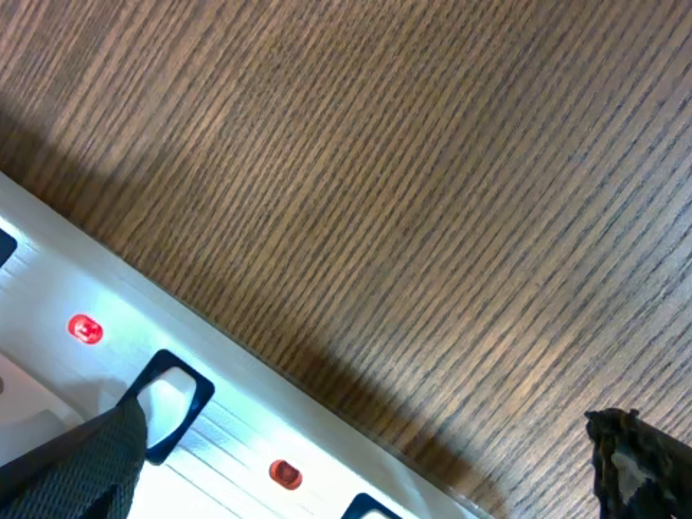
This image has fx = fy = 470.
Q1. what depth is the spot at pixel <84, 134> at
A rough figure will do. Reply in plain English.
A1. It's roughly 0.12 meters from the lens.

Q2. What's the as-the-crow-flies distance from the spot at pixel <323, 475> to the spot at pixel <537, 325>? A rough figure will do. Reply in plain English.
A2. 0.06 meters or so.

Q3. How far is the spot at pixel <84, 134> from the spot at pixel <522, 297>? A rough figure will do. Reply in plain English.
A3. roughly 0.12 meters

Q4. Depth estimate for the spot at pixel <326, 69>, please. A rough figure will do. Reply in plain English.
A4. Roughly 0.11 meters.

Q5. Say how far the spot at pixel <326, 69> is from the spot at pixel <372, 77>. A rough figure will do. Reply in plain English.
A5. They're about 0.01 meters apart.

